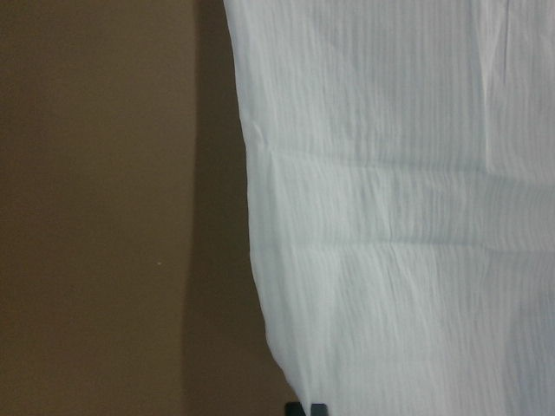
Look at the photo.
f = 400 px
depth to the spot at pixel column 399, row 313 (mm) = 226
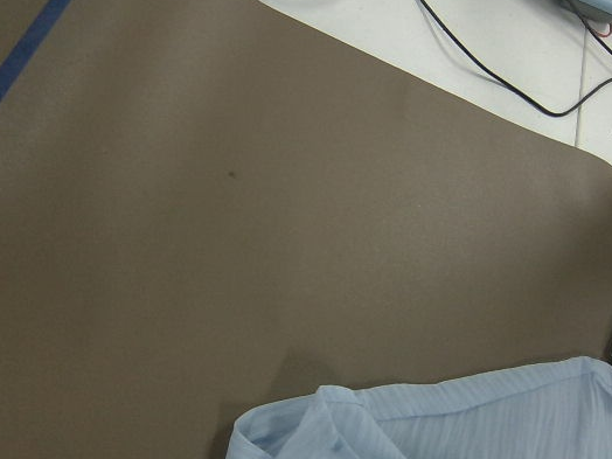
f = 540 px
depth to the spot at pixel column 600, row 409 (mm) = 298
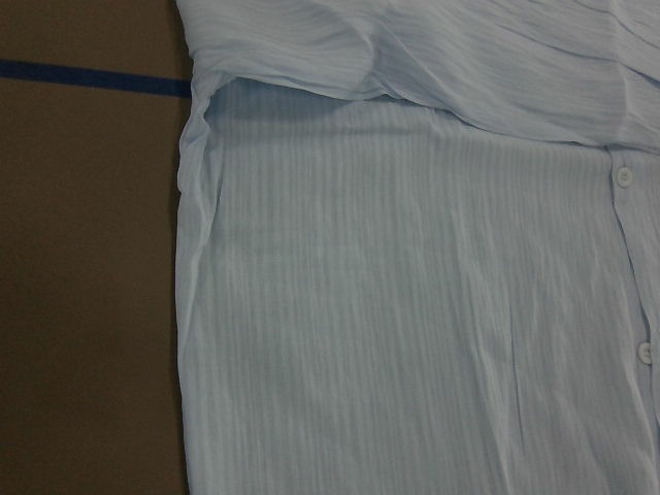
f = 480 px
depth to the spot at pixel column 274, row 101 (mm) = 259
